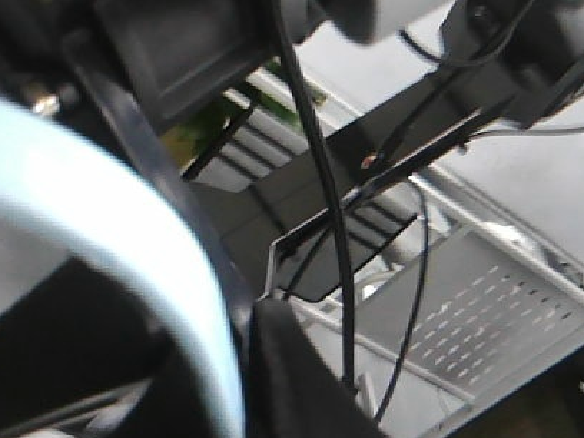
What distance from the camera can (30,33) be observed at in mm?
131

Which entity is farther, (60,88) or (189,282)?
(60,88)

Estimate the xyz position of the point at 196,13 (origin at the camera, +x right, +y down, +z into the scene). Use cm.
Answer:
(-2.2, -4.7, 15.6)

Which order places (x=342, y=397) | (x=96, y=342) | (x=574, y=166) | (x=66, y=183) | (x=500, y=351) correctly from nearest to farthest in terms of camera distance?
(x=66, y=183) → (x=342, y=397) → (x=96, y=342) → (x=574, y=166) → (x=500, y=351)

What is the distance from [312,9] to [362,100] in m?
0.87

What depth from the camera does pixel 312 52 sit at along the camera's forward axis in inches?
39.17

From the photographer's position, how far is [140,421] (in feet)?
0.26

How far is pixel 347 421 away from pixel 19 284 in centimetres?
135.4

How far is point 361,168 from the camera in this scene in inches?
18.07

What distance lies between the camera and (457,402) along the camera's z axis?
1.47 metres

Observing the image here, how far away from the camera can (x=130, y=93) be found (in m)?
0.14

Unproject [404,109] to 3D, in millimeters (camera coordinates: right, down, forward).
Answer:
(74, -73, 470)

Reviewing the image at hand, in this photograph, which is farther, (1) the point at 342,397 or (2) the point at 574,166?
(2) the point at 574,166

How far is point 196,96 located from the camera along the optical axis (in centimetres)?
16.3

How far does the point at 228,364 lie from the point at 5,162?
3.8 centimetres

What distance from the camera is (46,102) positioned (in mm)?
137

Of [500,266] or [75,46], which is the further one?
[500,266]

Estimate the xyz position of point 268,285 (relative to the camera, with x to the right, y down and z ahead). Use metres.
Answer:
(-0.015, 0.041, 0.439)

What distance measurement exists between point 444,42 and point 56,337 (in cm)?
40.7

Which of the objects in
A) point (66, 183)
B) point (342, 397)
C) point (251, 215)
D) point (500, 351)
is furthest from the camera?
point (500, 351)

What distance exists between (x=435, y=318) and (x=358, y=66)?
52.2 cm

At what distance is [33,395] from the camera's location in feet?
0.35

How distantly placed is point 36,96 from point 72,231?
0.08 metres
